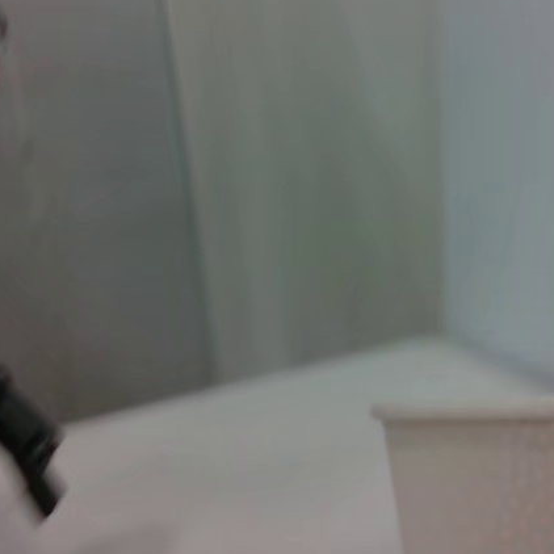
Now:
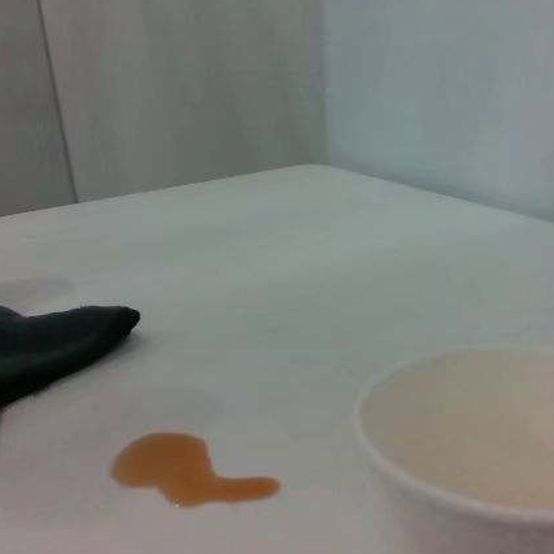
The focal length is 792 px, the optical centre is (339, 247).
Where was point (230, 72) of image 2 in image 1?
[350, 235]
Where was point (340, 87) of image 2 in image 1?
[459, 271]
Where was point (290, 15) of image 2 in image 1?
[410, 189]
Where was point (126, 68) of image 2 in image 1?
[253, 219]
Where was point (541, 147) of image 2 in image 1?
out of view
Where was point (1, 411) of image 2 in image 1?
out of view
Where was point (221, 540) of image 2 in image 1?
out of view
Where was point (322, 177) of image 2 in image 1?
[440, 368]
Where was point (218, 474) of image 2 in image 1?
out of view
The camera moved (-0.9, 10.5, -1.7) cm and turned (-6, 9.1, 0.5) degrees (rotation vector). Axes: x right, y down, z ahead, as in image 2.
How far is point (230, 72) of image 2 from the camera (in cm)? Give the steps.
Same point in image 1: (350, 235)
Lens distortion: small
Without the rotation = (350, 235) rotated by (6, -9.1, -0.5) degrees = (222, 151)
Shift in y = 151 - 72 = 79 px
Pixels from centre = 151 - 247 = -96 px
Depth = (focal length * move down - pixels from centre * move ahead) / shift = (792 * 10.5 - (-96) * (-1.7)) / 79 = (8316 - 163.2) / 79 = 8152.8 / 79 = 103.2 cm
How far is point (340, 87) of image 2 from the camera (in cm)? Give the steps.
Same point in image 1: (459, 271)
Lens distortion: small
Without the rotation = (459, 271) rotated by (6, -9.1, -0.5) degrees = (332, 187)
Shift in y = 187 - 87 = 100 px
Pixels from centre = 187 - 247 = -60 px
Depth = (focal length * move down - pixels from centre * move ahead) / shift = (792 * 10.5 - (-60) * (-1.7)) / 100 = (8316 - 102) / 100 = 8214 / 100 = 82.1 cm
